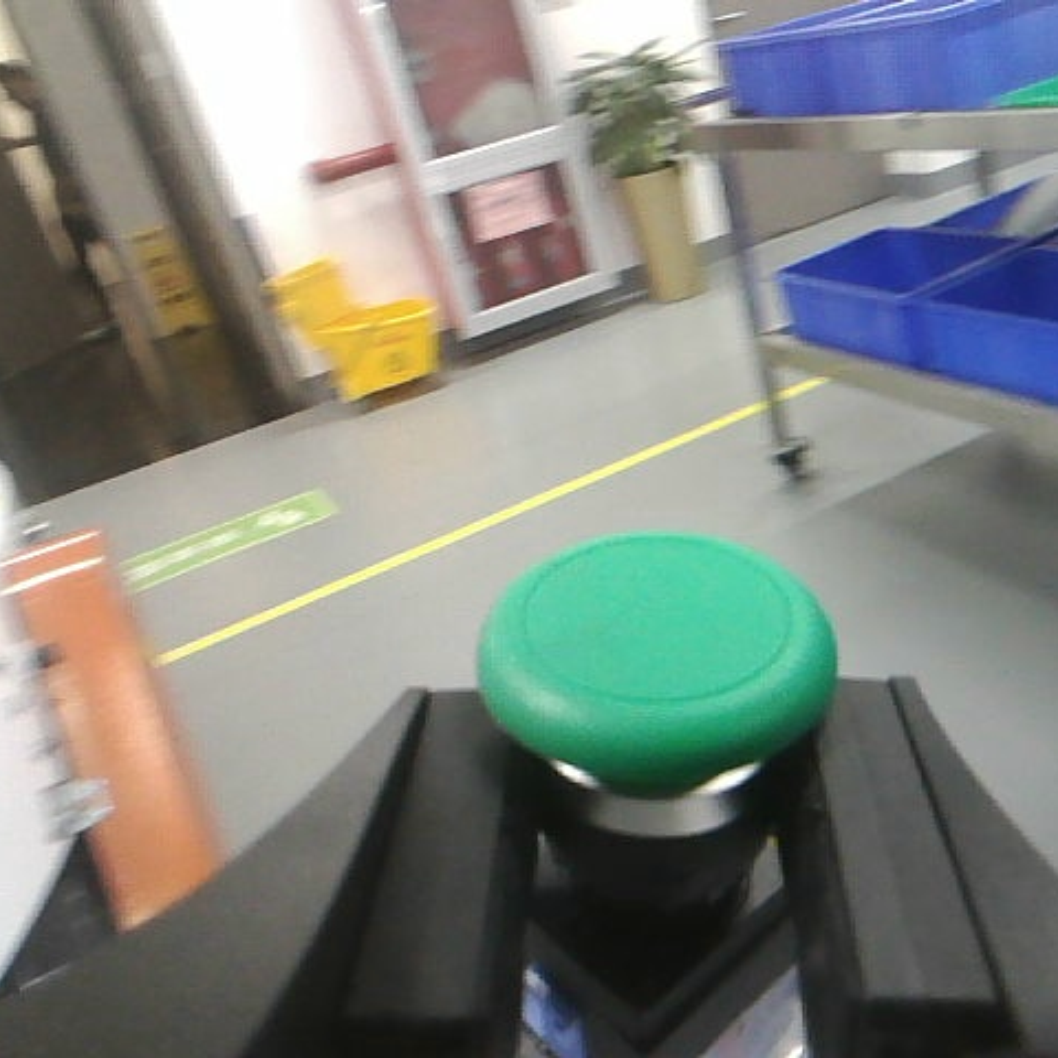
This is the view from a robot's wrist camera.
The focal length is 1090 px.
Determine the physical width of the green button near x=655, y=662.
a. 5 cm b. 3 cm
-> b
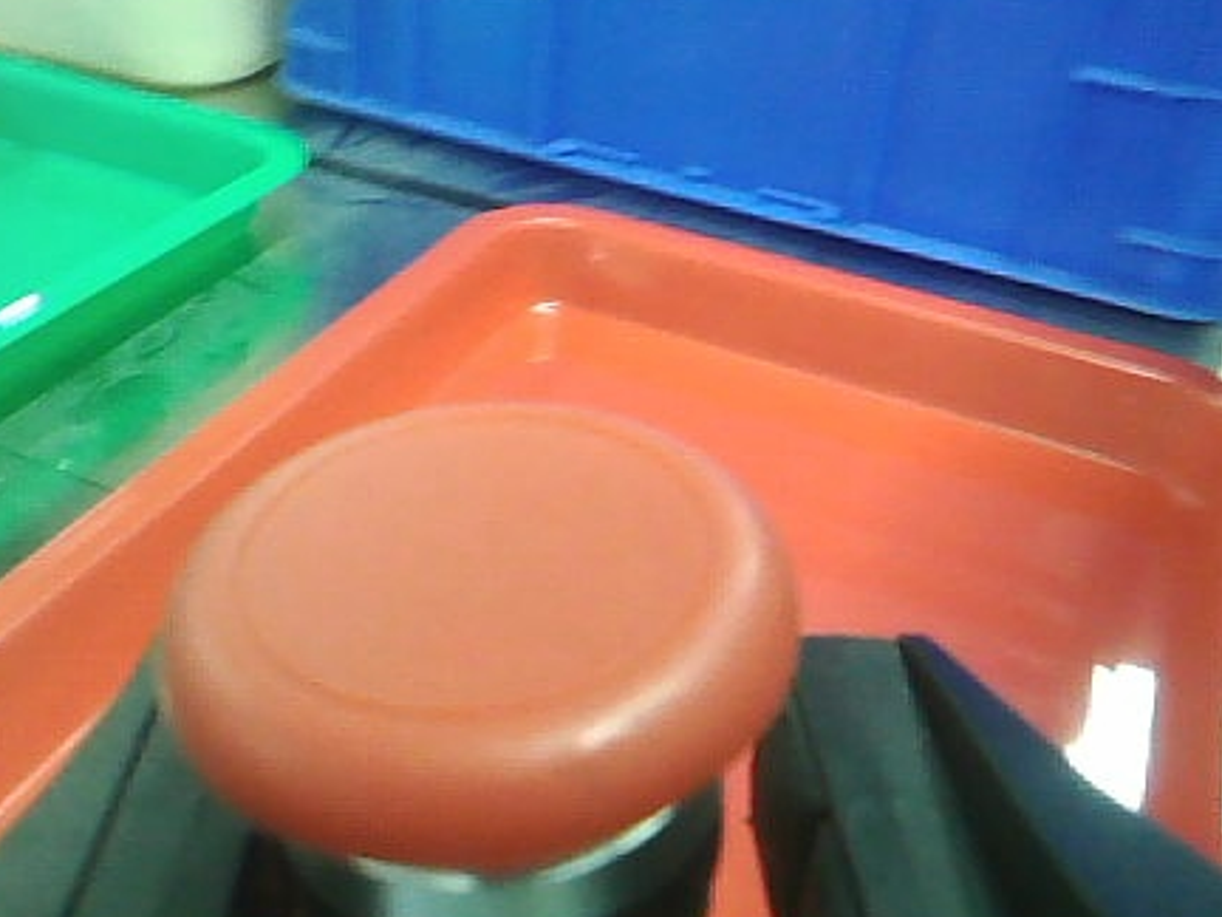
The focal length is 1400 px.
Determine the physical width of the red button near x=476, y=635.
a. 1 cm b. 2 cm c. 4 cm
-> c
